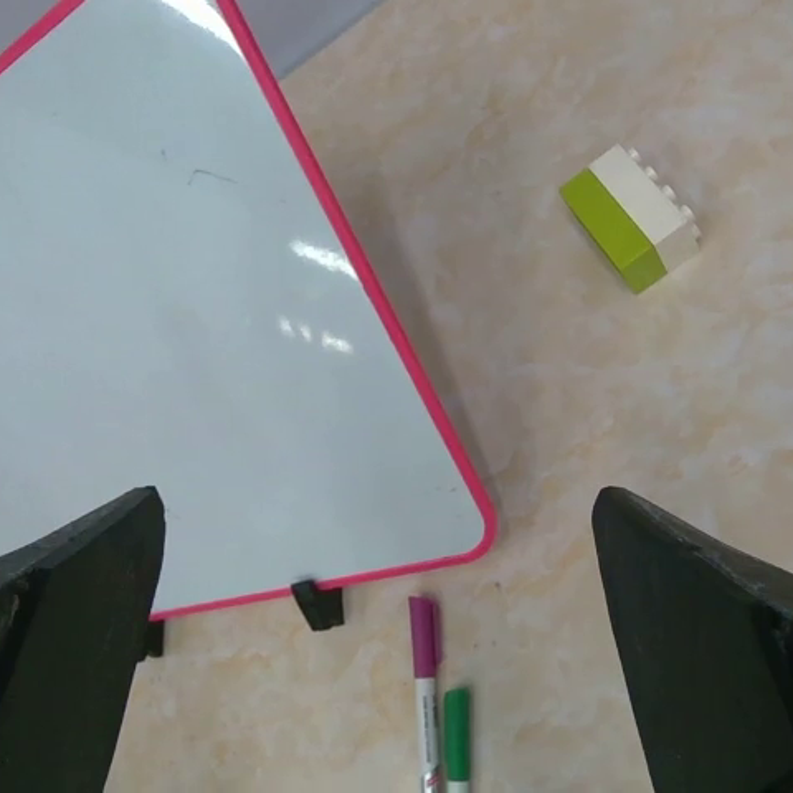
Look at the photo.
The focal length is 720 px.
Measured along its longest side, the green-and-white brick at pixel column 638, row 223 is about 2.8 inches.
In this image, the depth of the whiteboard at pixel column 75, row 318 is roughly 14.2 inches.
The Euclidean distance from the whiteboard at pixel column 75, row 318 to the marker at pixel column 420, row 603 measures 9.1 inches.
